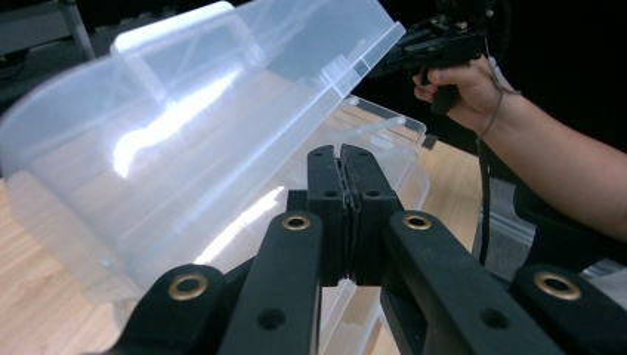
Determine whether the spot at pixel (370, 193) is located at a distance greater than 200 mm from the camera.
No.
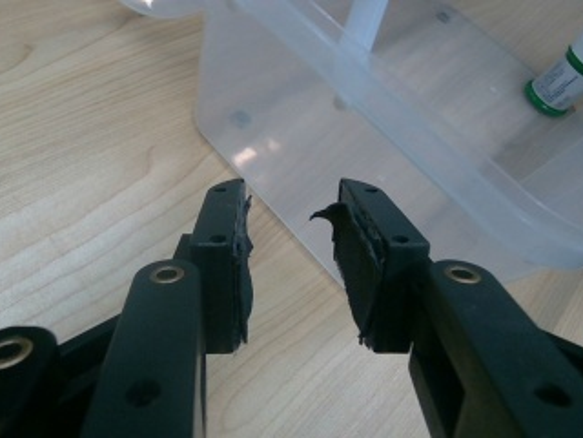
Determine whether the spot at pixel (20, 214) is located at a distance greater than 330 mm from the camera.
No.
